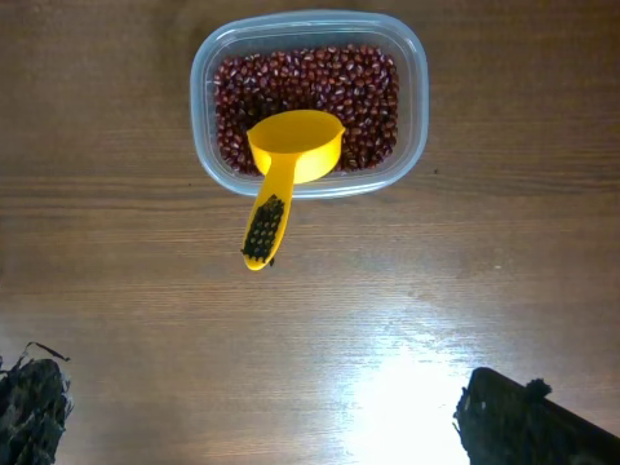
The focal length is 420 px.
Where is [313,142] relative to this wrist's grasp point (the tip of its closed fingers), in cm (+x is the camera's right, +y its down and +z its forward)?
(1.1, -9.4, 18.2)

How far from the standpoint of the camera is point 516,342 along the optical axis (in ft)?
1.352

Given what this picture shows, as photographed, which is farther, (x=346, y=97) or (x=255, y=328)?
(x=255, y=328)

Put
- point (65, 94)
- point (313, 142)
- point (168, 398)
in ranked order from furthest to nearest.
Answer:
point (168, 398) → point (65, 94) → point (313, 142)

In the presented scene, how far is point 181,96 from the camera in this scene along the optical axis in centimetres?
34.1

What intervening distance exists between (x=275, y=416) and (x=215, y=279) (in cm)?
14.6

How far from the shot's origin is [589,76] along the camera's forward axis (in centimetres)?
37.8

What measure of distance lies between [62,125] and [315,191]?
223mm

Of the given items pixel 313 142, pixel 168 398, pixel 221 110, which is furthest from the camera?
pixel 168 398

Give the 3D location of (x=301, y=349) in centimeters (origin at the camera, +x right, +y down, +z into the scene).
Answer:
(-0.8, 10.8, 38.9)

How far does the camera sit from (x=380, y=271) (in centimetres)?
38.5

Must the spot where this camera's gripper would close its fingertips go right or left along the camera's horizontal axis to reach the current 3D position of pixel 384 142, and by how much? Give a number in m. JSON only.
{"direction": "right", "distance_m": 0.065}

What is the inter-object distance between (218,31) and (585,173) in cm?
33.5

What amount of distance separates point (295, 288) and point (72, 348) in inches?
8.35

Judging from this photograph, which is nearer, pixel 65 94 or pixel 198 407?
pixel 65 94

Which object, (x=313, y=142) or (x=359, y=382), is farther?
(x=359, y=382)

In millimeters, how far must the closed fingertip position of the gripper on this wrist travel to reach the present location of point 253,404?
329

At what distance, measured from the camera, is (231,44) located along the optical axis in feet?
0.912

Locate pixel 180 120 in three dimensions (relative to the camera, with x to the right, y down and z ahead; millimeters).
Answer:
(-109, -94, 344)

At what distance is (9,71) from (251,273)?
0.264 metres

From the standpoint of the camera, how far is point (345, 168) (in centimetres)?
32.3

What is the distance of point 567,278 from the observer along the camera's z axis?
40.7cm

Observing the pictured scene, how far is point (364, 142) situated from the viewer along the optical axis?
12.67 inches

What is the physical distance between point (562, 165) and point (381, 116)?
0.183 metres

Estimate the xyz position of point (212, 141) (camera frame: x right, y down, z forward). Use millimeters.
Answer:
(-69, -64, 291)

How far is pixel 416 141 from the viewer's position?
0.298 metres

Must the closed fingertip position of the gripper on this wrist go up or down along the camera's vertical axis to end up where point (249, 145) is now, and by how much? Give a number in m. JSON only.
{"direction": "up", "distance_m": 0.094}
